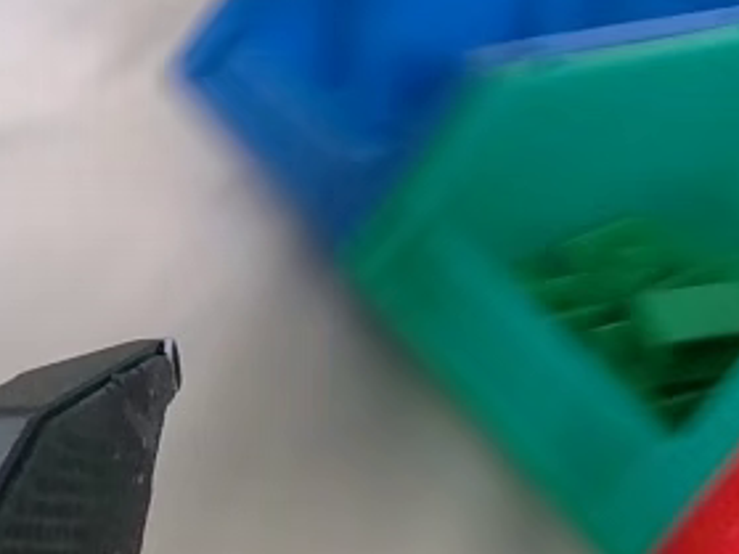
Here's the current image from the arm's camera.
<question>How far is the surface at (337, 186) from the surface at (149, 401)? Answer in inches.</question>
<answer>Just about 7.7 inches.</answer>
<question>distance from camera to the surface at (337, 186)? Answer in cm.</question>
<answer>Roughly 29.1 centimeters from the viewpoint.</answer>
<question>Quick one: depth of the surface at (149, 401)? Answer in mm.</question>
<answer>Maybe 98 millimeters.</answer>
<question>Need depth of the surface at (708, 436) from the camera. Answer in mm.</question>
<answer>Somewhere near 204 millimeters.</answer>
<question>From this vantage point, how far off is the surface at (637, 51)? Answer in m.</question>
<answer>0.288 meters.</answer>
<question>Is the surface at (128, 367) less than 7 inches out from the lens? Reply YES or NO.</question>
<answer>YES</answer>
